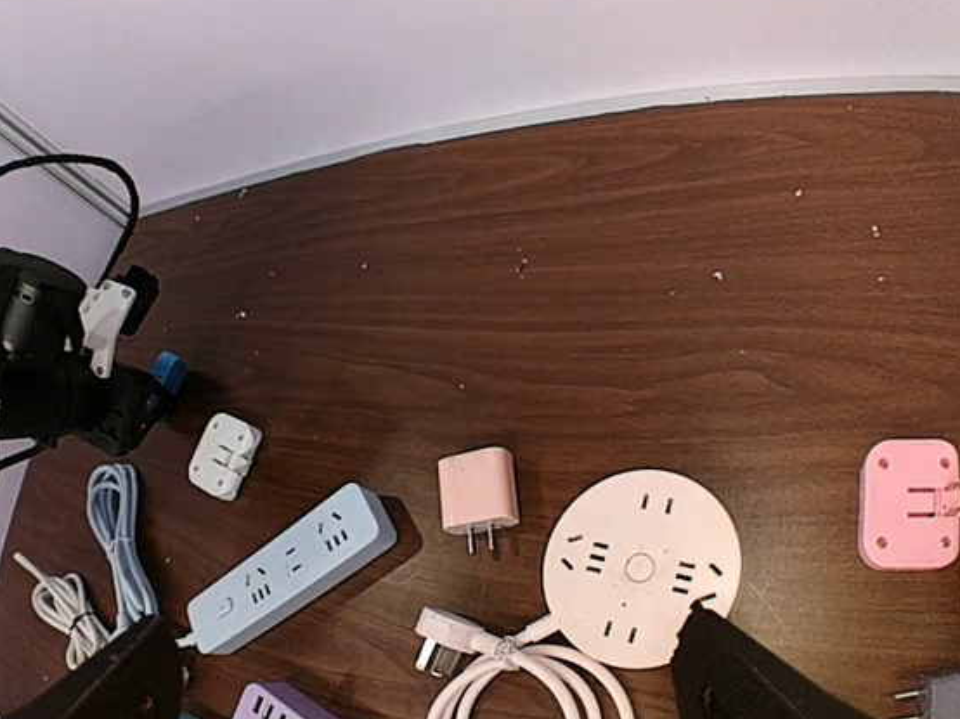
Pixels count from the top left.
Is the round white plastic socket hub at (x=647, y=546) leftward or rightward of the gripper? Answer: Right.
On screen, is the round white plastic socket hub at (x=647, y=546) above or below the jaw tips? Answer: Above.
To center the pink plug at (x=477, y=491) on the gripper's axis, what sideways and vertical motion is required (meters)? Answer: Right by 0.030 meters; down by 0.118 meters.
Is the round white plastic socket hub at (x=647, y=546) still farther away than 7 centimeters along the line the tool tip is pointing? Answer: Yes.
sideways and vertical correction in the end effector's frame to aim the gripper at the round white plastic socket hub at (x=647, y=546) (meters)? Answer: Right by 0.109 meters; down by 0.108 meters.
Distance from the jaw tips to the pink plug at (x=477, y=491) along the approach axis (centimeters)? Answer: About 20.1 centimeters.
